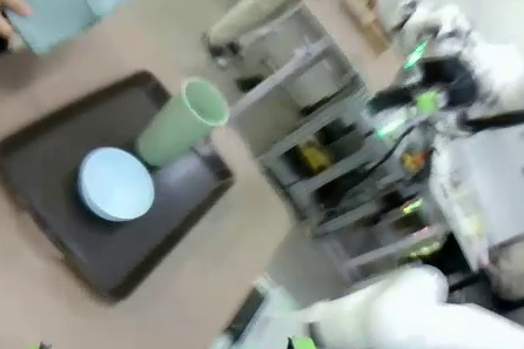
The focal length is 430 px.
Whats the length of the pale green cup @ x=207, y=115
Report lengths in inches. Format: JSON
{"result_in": 6.6}
